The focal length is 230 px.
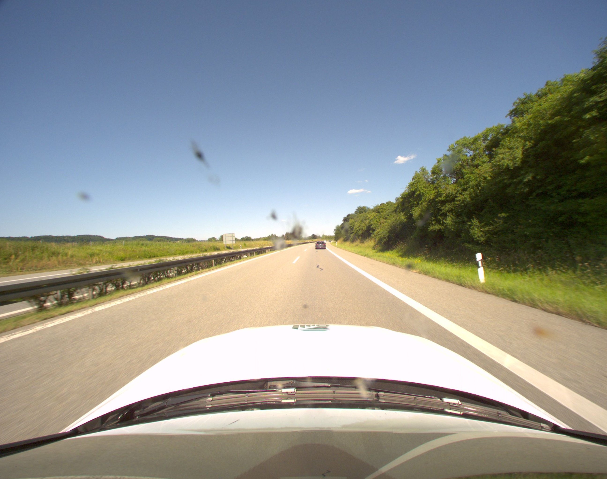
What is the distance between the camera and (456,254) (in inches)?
568

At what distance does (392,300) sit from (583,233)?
8.20 metres

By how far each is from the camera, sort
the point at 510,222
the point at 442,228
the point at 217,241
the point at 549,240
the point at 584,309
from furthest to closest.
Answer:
the point at 217,241 → the point at 442,228 → the point at 510,222 → the point at 549,240 → the point at 584,309

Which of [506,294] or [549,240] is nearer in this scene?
[506,294]

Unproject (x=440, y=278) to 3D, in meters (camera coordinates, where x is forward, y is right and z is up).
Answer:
(8.49, 4.97, -1.50)

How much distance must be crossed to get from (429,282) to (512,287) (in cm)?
228

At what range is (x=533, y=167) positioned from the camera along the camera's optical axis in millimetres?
9012

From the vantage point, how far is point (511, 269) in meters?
9.69

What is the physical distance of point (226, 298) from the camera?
20.0 feet

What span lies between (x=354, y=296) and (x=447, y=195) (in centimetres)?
1137

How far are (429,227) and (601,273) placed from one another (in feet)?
29.5

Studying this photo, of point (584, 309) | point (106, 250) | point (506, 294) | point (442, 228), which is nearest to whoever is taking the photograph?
point (584, 309)

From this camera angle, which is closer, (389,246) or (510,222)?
(510,222)

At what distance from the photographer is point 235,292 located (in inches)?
266

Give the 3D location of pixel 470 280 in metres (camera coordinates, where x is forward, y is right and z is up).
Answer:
(7.17, 5.13, -1.32)

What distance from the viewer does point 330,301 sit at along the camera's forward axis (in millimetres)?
5671

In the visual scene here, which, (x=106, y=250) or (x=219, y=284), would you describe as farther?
(x=106, y=250)

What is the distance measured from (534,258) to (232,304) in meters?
11.8

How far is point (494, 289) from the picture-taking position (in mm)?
6271

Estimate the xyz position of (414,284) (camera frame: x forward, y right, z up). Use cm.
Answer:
(760, 356, -154)

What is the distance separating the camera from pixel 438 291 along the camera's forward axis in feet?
21.6

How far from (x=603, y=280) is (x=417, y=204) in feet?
43.1

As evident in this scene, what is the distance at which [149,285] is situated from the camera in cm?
803
